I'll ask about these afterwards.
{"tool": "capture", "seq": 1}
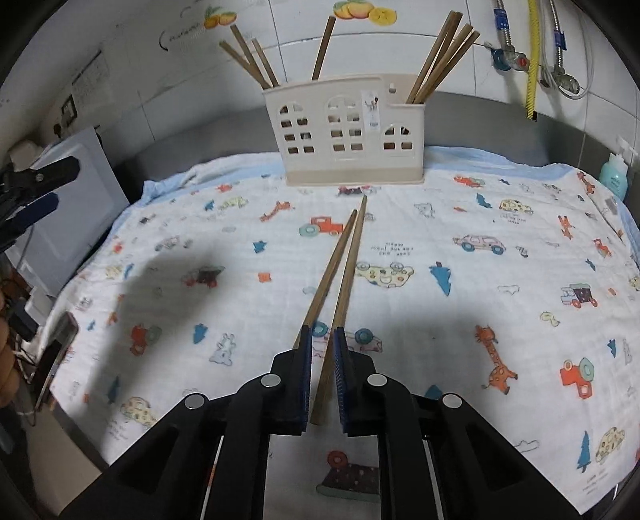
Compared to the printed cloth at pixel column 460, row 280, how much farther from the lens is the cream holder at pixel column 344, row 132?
8.2 cm.
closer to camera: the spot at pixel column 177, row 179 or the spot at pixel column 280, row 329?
The spot at pixel column 280, row 329.
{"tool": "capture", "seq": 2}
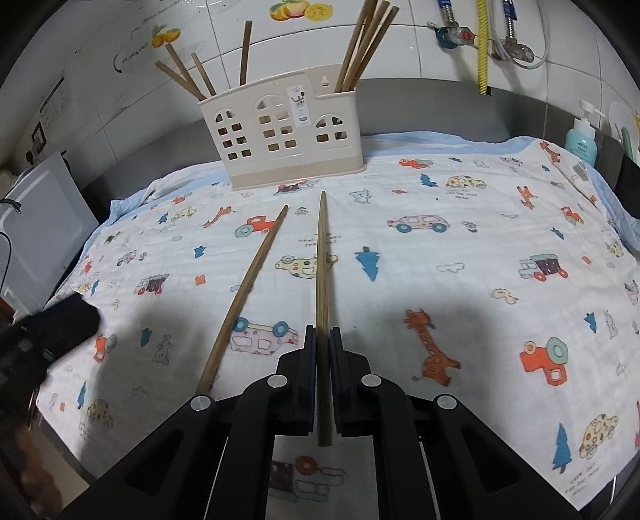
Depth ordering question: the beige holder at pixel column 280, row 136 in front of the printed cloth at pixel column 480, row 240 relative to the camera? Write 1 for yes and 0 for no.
0
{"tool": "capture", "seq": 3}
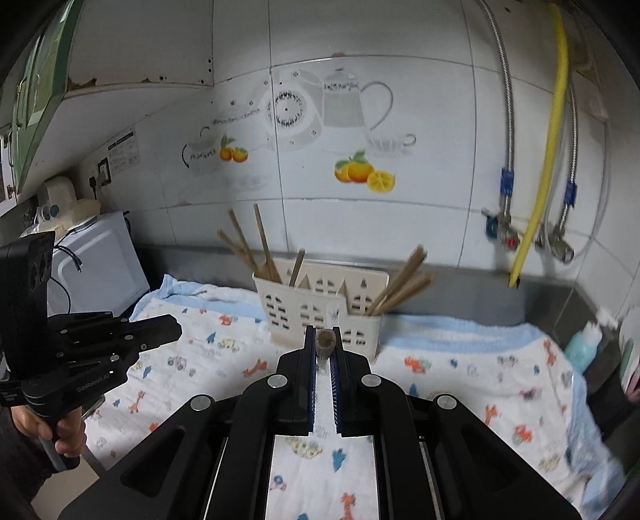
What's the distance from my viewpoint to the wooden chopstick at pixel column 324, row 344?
10.8 cm.
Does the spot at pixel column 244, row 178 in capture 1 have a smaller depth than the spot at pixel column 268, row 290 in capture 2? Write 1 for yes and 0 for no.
0
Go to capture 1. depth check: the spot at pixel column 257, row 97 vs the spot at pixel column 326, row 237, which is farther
The spot at pixel column 257, row 97.
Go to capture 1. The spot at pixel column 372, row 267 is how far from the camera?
20.3 cm.
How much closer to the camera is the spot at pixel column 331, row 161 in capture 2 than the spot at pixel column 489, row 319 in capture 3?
12.5 cm.
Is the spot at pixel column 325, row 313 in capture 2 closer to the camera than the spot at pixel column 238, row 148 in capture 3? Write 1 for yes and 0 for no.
1
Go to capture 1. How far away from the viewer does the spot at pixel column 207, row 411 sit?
6.2 cm.
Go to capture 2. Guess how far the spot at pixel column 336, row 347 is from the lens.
10.3 cm.
